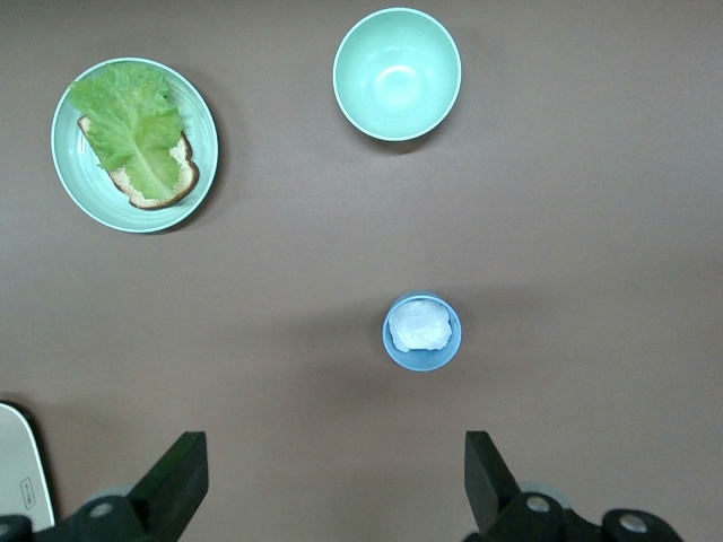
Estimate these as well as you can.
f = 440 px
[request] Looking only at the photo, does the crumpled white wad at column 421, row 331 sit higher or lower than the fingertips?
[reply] In the photo, the crumpled white wad at column 421, row 331 appears higher than the fingertips.
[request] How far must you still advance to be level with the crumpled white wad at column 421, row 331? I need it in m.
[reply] Approx. 0.317 meters.
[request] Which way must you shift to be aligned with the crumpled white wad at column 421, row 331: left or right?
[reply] Going by the photo, right.
